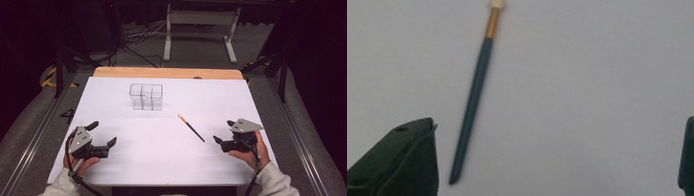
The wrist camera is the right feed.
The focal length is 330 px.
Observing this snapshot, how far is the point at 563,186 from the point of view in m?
0.181

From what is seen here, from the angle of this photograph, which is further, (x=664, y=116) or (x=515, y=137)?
(x=664, y=116)

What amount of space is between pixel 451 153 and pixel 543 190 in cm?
5.5

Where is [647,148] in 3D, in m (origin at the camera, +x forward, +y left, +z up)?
(0.205, -0.081, -0.032)

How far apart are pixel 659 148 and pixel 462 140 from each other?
12.4 centimetres

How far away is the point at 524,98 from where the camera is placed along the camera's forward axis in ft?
0.704

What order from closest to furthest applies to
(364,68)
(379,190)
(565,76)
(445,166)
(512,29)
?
(379,190), (445,166), (364,68), (565,76), (512,29)

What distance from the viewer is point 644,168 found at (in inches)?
7.71

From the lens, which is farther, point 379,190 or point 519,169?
point 519,169

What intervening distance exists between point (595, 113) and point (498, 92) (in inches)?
2.56

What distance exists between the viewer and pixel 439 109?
0.656 ft

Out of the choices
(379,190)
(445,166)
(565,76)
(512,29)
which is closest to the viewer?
(379,190)

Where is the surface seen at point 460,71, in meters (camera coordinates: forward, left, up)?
(0.221, 0.039, 0.017)

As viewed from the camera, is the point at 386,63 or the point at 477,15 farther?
the point at 477,15

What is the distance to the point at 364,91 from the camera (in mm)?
199

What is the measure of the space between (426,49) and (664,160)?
0.568 ft

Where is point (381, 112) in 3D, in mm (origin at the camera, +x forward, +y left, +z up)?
(192, 81, -8)

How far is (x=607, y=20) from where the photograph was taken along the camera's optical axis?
280mm

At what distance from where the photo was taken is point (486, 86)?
8.51 inches

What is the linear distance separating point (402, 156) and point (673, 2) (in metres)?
0.312

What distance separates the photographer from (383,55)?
21.9 cm

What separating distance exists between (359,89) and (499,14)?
119 mm

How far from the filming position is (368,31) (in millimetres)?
230
